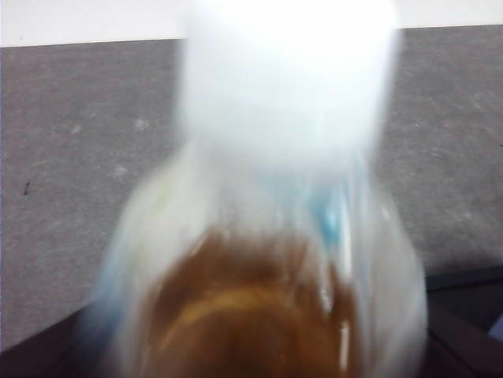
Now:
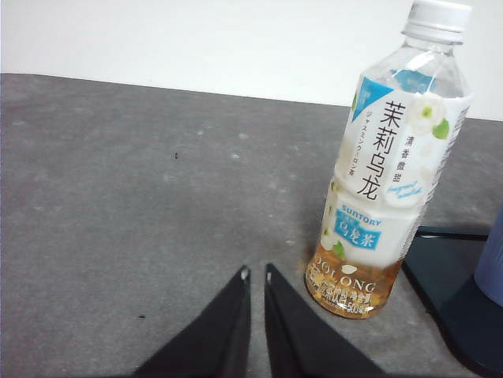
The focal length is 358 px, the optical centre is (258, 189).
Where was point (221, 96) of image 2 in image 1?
[124, 47]
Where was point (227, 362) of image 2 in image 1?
on the gripper
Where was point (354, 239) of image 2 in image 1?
out of view
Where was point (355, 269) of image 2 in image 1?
out of view
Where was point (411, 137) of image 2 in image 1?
out of view
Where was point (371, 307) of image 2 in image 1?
out of view
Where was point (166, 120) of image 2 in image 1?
[29, 112]
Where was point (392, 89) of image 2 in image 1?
out of view
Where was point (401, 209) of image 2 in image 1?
out of view
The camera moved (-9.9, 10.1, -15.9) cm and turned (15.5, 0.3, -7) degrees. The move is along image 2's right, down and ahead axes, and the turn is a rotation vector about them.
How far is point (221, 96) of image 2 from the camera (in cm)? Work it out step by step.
In image 1: (124, 47)
Lens distortion: small
Without the rotation = (124, 47) rotated by (-15.5, -0.3, 7) degrees = (143, 136)
Shift in x = 143 - 221 = -78 px
Pixels from centre = 143 - 258 = -115 px
Depth = (focal length * move right - pixels from centre * move ahead) / shift = (358 * (-9.9) - (-115) * (-15.9)) / (-78) = (-3544.2 - 1828.5) / (-78) = -5372.7 / (-78) = 68.9 cm
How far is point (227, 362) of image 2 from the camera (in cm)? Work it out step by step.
In image 1: it moves with the camera, so can't triangulate
Estimated depth ≈ 8.1 cm
